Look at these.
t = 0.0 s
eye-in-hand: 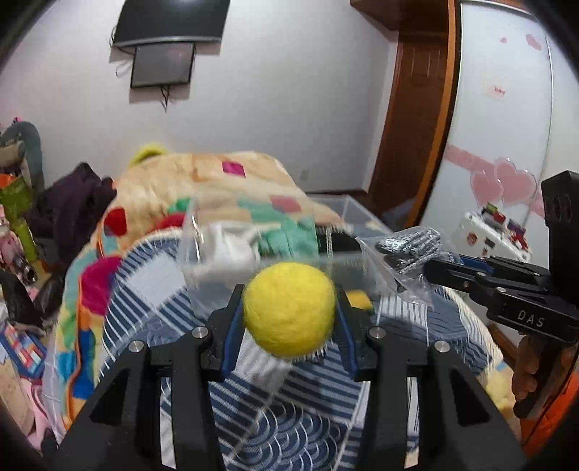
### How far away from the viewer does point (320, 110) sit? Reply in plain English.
About 167.0 centimetres from the camera.

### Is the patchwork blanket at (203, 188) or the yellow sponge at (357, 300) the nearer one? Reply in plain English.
Closer: the yellow sponge

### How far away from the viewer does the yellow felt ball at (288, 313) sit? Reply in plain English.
Around 9.0 centimetres.

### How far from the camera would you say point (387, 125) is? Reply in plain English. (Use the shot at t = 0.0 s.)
195.5 centimetres or so.

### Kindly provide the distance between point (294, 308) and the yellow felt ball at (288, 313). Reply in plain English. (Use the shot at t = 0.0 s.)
Around 0.3 centimetres.

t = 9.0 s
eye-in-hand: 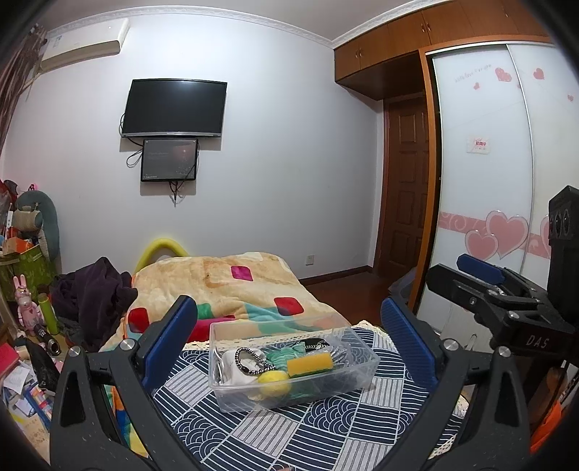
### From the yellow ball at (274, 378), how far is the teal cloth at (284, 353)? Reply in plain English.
Close to 7.0 centimetres.

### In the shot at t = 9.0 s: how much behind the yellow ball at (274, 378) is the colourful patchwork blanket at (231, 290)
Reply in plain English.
My estimate is 48.4 centimetres.

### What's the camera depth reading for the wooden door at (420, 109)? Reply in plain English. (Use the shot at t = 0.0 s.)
I'd say 157.2 centimetres.

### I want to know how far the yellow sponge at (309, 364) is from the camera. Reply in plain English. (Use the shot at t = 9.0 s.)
Approximately 27.6 centimetres.

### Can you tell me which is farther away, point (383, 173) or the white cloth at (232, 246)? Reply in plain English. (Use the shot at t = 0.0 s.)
Looks like point (383, 173).

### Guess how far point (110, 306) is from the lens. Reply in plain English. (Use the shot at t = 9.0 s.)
Looks like 51.8 centimetres.

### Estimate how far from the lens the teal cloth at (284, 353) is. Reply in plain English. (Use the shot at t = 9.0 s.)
The depth is 33.2 centimetres.

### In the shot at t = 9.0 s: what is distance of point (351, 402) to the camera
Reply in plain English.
I'd say 27.3 centimetres.

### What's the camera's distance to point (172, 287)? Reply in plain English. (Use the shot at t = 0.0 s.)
Maybe 22.9 centimetres.

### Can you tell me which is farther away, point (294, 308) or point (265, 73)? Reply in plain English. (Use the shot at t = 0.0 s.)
Point (265, 73) lies farther out.

